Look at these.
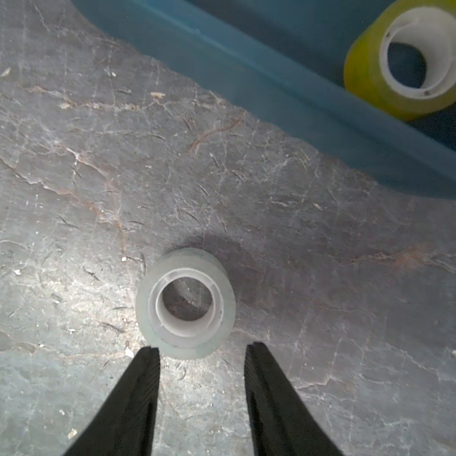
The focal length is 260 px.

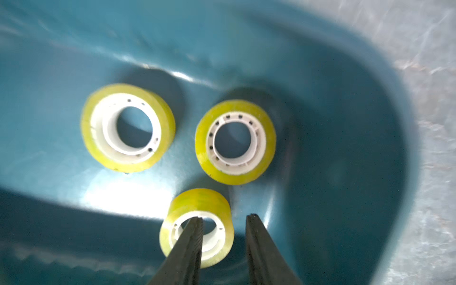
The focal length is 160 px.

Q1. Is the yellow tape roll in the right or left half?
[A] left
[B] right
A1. [A]

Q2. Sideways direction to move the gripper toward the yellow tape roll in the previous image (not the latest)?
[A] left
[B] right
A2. [B]

